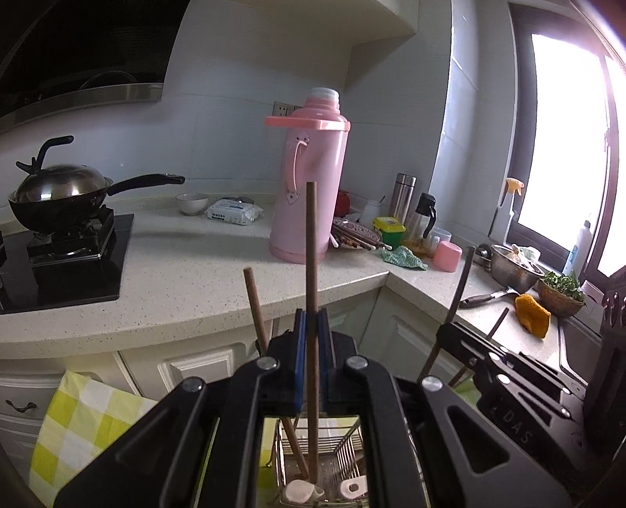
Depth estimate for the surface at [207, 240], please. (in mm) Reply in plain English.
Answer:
Looking through the camera, the surface at [207, 240] is about 541 millimeters away.
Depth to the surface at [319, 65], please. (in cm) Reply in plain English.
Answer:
From where the picture was taken, the surface at [319, 65] is about 78.3 centimeters away.
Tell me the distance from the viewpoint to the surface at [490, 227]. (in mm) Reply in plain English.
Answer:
The surface at [490, 227] lies at roughly 795 millimeters from the camera.
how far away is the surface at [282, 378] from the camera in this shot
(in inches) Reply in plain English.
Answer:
In this image, the depth of the surface at [282, 378] is roughly 3.0 inches.
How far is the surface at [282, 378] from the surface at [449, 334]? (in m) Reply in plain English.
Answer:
distance from the surface at [282, 378] to the surface at [449, 334] is roughly 0.124 meters
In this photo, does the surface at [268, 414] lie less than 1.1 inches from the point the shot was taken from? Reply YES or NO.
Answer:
NO.
